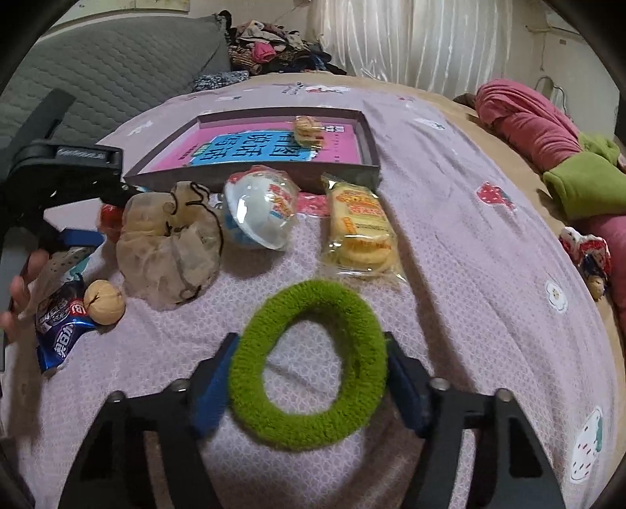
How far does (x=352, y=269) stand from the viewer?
0.455 ft

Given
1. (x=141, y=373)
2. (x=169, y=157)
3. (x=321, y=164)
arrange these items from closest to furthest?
1. (x=141, y=373)
2. (x=321, y=164)
3. (x=169, y=157)

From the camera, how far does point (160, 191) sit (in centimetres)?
23.0

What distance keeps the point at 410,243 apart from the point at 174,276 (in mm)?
155

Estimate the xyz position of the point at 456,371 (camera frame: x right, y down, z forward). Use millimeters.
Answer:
(79, 53, 105)

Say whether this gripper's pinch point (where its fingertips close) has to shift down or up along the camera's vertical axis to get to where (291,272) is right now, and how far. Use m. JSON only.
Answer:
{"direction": "up", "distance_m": 0.037}

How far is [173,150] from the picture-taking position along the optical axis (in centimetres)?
30.7

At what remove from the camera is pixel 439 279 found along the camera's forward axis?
0.146 m

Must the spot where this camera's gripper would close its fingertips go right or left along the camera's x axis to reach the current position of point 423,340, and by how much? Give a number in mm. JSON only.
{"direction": "right", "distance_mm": 63}

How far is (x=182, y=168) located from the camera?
0.209 m

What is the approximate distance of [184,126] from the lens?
0.320 metres

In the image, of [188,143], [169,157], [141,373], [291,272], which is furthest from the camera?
[188,143]

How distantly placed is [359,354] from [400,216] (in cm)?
13.5

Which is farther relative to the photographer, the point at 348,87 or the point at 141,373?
the point at 348,87

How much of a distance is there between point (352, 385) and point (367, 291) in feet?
0.200

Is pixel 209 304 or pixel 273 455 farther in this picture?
pixel 209 304

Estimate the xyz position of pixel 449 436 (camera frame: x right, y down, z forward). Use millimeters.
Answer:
(39, 46, 48)

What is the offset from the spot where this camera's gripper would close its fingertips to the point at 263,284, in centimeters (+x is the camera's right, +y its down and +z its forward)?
(-3.0, -3.0, 1.6)

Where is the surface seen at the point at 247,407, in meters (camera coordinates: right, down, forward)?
(-0.025, 0.054, 0.083)

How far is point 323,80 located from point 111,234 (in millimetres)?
1181

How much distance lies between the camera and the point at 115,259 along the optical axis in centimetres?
16.1

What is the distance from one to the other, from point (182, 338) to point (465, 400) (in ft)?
0.449

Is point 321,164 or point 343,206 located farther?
point 321,164

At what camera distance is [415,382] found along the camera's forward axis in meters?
0.075

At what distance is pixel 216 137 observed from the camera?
332 mm

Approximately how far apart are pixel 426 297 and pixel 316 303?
6.9 cm

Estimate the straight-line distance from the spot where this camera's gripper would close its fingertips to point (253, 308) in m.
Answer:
0.038
